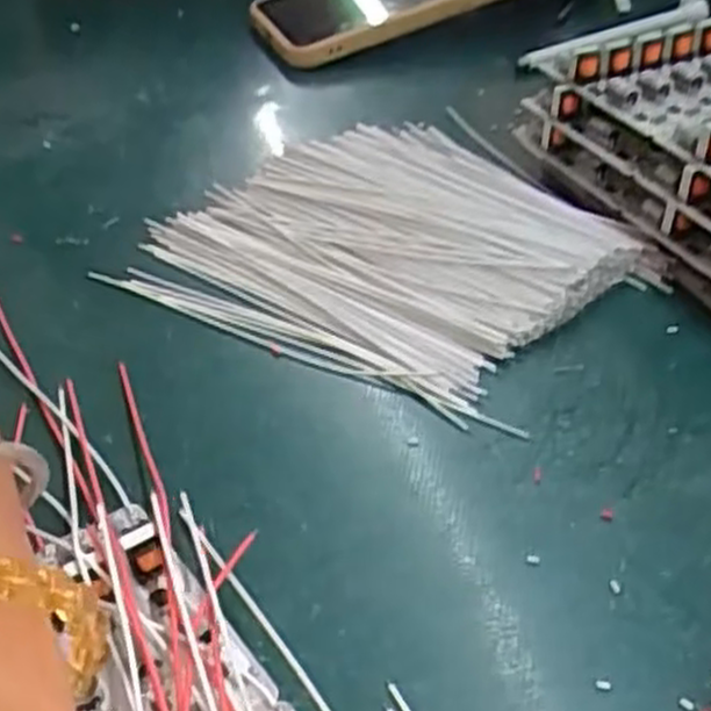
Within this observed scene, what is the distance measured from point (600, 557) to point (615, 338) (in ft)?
0.288

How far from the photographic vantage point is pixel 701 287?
12.52 inches

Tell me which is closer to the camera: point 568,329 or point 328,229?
point 568,329

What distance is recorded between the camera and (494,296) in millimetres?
313

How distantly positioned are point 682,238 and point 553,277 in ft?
0.153

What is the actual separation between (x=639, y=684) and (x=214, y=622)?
100 mm

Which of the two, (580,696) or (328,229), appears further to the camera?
(328,229)

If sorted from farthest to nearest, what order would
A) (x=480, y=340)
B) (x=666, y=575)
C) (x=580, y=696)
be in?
(x=480, y=340) > (x=666, y=575) > (x=580, y=696)

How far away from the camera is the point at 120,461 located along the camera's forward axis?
10.63 inches

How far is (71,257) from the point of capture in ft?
1.187

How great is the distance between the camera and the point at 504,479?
0.846 ft

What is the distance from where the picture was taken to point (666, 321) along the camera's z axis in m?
0.307

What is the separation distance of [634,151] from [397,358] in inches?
4.49

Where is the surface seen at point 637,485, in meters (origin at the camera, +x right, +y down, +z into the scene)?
(0.078, 0.036, 0.255)

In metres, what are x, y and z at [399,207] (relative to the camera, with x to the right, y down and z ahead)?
(0.016, -0.056, 0.353)

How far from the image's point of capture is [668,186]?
0.312 metres

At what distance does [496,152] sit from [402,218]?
3.17 inches

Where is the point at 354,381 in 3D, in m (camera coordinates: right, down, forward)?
(0.000, 0.008, 0.293)

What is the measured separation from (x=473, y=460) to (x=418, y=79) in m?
0.259

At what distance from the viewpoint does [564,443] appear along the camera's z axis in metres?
0.267

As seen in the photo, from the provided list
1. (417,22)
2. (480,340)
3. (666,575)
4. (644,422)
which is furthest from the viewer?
(417,22)

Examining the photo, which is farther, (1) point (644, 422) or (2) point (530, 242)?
(2) point (530, 242)

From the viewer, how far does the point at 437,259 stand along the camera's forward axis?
331 mm
